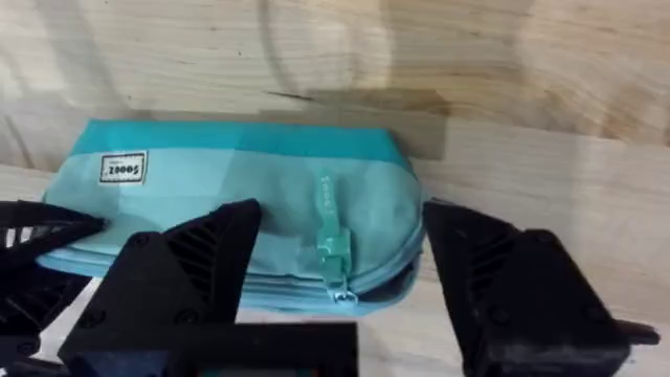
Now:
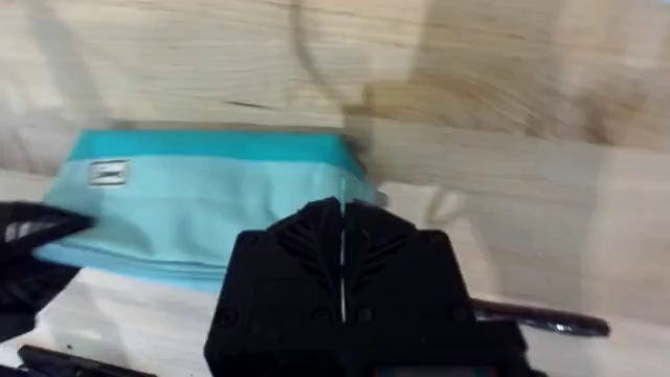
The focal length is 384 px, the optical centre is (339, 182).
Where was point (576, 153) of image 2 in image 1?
[651, 157]
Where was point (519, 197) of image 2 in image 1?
[582, 202]
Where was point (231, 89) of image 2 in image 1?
[275, 78]
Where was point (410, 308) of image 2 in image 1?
on the gripper
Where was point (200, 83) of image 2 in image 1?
[238, 70]
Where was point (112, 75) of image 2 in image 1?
[132, 58]
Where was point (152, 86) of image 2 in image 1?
[179, 72]
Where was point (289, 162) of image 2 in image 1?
[344, 163]
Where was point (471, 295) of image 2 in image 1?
hidden
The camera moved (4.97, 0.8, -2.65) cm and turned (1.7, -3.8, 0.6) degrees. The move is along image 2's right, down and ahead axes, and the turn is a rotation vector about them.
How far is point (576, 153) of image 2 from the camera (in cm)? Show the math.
Match in image 1: (651, 157)
Lens distortion: small
With the camera's turn undone = (651, 157) rotated by (-1.7, 3.8, -0.6) degrees = (695, 164)
Parallax in x = 695 - 576 = 119 px
Pixels from centre = 695 - 339 = 356 px
Depth = (focal length × move right - pixels from centre × move ahead) / parallax = (384 × 4.97 - 356 × (-2.65)) / 119 = (1908.48 - (-943.4)) / 119 = 2851.88 / 119 = 24.0 cm
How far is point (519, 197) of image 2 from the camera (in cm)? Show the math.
Match in image 1: (582, 202)
Lens distortion: small
With the camera's turn undone = (582, 202) rotated by (-1.7, 3.8, -0.6) degrees = (620, 212)
Parallax in x = 620 - 519 = 101 px
Pixels from centre = 620 - 339 = 281 px
Depth = (focal length × move right - pixels from centre × move ahead) / parallax = (384 × 4.97 - 281 × (-2.65)) / 101 = (1908.48 - (-744.65)) / 101 = 2653.13 / 101 = 26.3 cm
